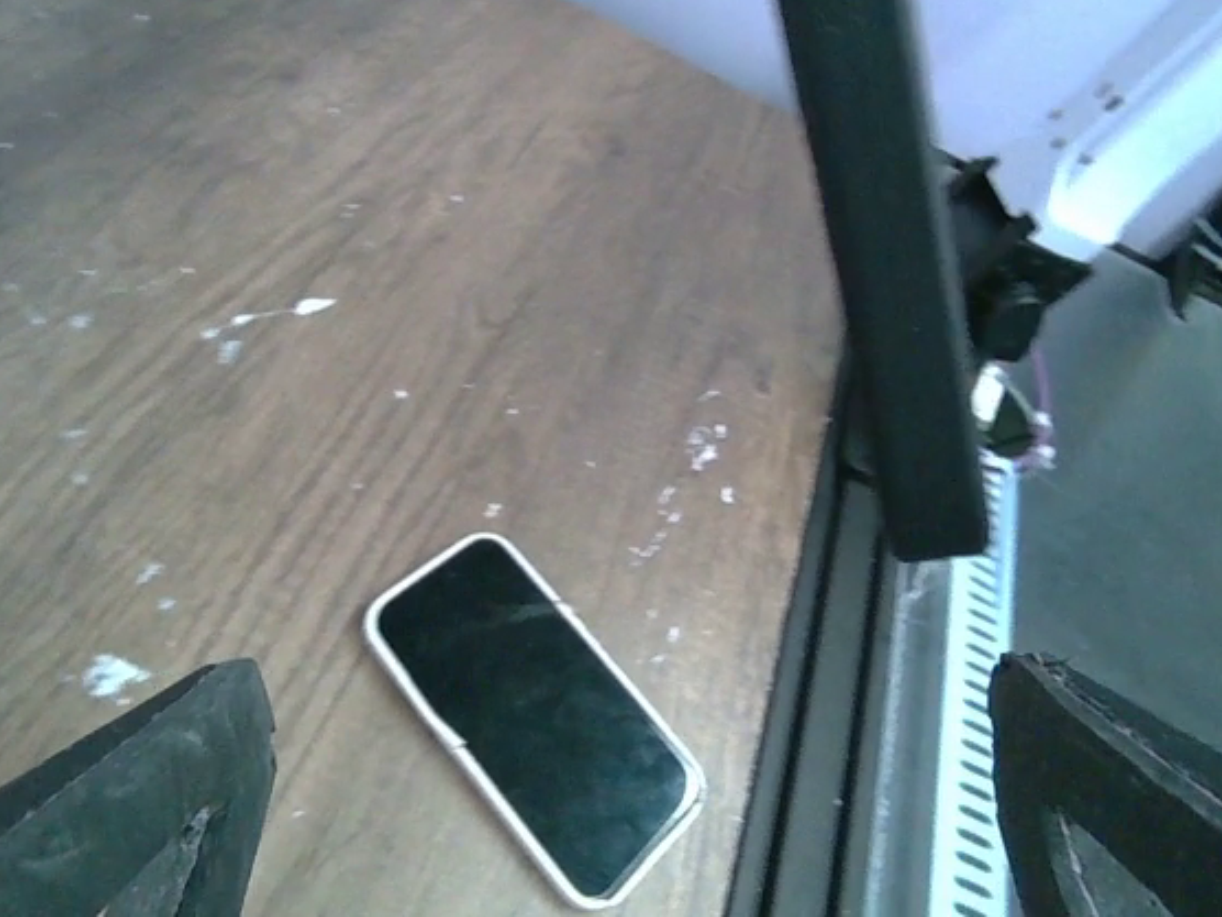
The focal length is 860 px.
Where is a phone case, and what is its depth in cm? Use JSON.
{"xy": [689, 808], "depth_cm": 35.9}
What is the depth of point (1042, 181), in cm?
43.1
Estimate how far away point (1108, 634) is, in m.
0.501
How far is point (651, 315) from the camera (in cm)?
53.3
